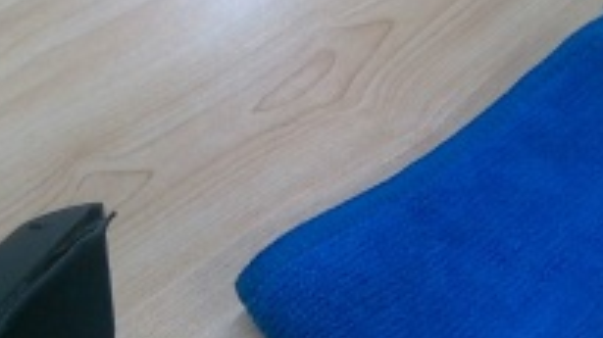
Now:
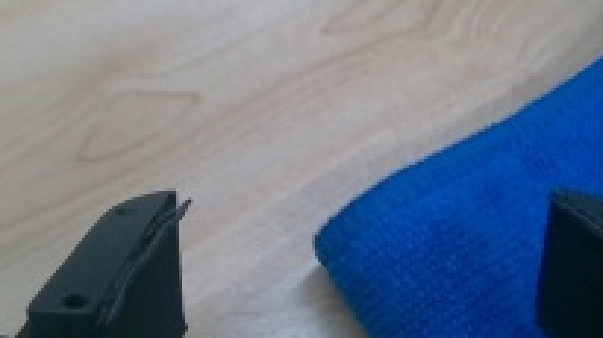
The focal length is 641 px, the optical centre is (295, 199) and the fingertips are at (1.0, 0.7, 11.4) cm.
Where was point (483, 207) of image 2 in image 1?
[367, 250]
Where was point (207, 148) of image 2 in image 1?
[158, 215]
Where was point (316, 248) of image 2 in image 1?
[237, 291]
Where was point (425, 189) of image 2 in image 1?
[315, 240]
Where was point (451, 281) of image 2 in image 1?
[334, 312]
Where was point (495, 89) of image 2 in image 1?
[399, 148]
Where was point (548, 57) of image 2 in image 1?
[445, 116]
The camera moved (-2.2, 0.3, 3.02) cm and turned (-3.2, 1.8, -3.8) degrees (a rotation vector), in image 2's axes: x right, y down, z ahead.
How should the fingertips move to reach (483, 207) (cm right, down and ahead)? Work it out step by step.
Match in image 1: (367, 250)
Lens distortion: small
Without the rotation = (367, 250) rotated by (3.2, -1.8, 3.8) degrees = (344, 218)
Parallax in x = 344 − 483 = -139 px
Pixels from centre = 344 − 295 = 49 px
Depth = (focal length × move right − pixels from centre × move ahead) / parallax = (641 × (-2.2) − 49 × 3.02) / (-139) = (-1410.2 − 147.98) / (-139) = -1558.18 / (-139) = 11.2 cm
Right of the camera = (x − centre x) × depth / focal length = (483 − 295) × 11.2 / 641 = 3.3 cm
Down from the camera = (y − centre y) × depth / focal length = (207 − 199) × 11.2 / 641 = 0.1 cm
Offset = (right, down, depth) − fingertips = (3.3, 0.1, 11.2) − (1.0, 0.7, 11.4) = (2.3, -0.6, -0.2) cm
Would closing now pinch that exact spot? maybe
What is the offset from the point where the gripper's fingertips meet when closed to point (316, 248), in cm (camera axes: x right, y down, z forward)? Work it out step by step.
Match in image 1: (237, 291)
Lens distortion: small
Without the rotation = (237, 291) rotated by (3.2, -1.8, 3.8) degrees = (212, 250)
Parallax in x = 212 − 316 = -104 px
Pixels from centre = 212 − 295 = -83 px
Depth = (focal length × move right − pixels from centre × move ahead) / parallax = (641 × (-2.2) − (-83) × 3.02) / (-104) = (-1410.2 − (-250.66)) / (-104) = -1159.54 / (-104) = 11.1 cm
Right of the camera = (x − centre x) × depth / focal length = (316 − 295) × 11.1 / 641 = 0.4 cm
Down from the camera = (y − centre y) × depth / focal length = (248 − 199) × 11.1 / 641 = 0.8 cm
Offset = (right, down, depth) − fingertips = (0.4, 0.8, 11.1) − (1.0, 0.7, 11.4) = (-0.6, 0.1, -0.3) cm
Would closing now pinch that exact spot? yes
